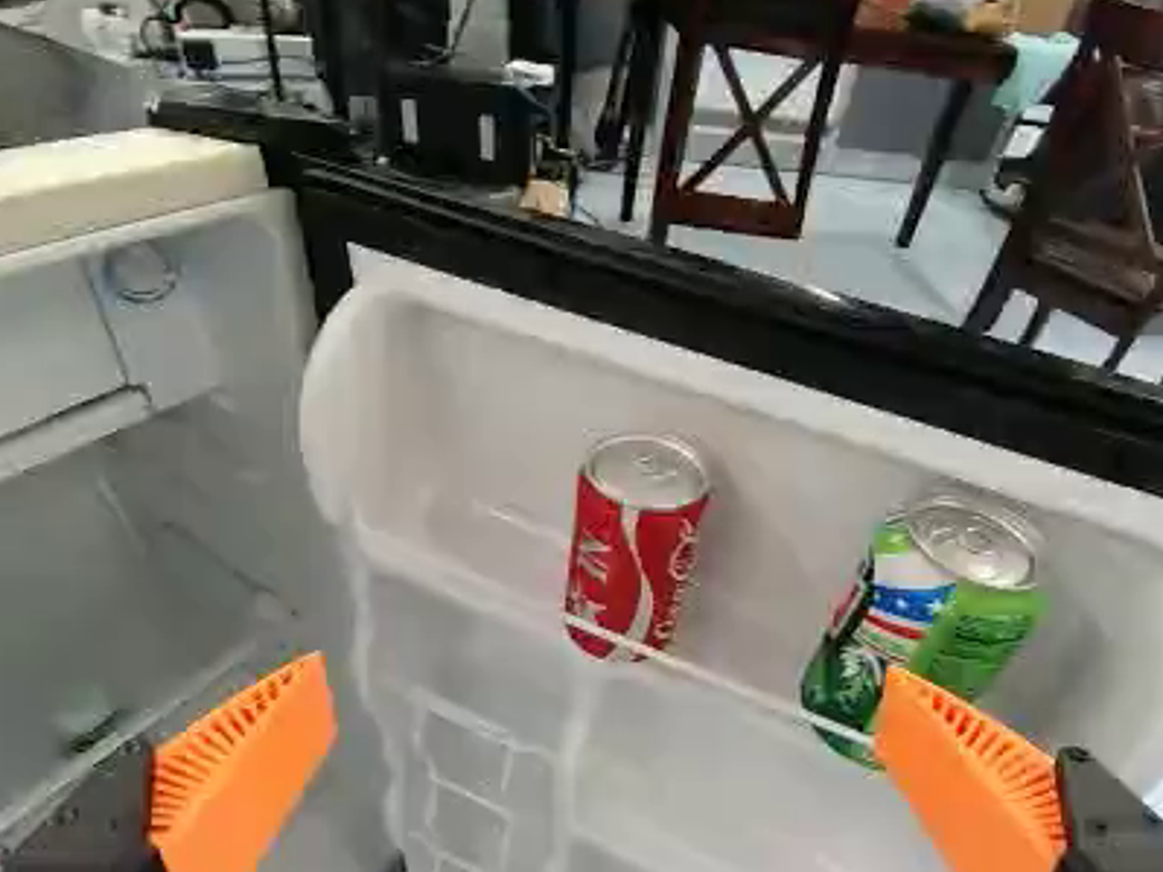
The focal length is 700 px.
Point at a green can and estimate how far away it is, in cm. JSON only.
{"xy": [963, 631], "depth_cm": 24.7}
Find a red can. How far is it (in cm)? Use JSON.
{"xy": [639, 546], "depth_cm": 28.9}
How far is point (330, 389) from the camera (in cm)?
31.3
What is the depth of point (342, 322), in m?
0.309
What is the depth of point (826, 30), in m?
1.631
